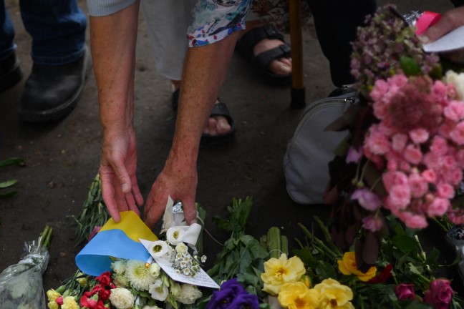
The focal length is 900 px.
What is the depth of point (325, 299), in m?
1.438
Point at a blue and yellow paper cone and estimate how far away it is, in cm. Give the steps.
Location: (114, 244)
Edge pixels: (77, 267), (146, 225)
Size in pixels = √((146 - 77)² + (267 - 225)²) = 81 px
Physical size ≈ 14.2 cm
Depth = focal length · physical size / size in pixels = 900 · 14.2 / 81 = 157.8 cm
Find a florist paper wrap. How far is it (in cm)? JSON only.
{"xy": [13, 299], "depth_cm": 152.3}
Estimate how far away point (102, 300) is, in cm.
156.9
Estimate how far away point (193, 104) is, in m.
1.569
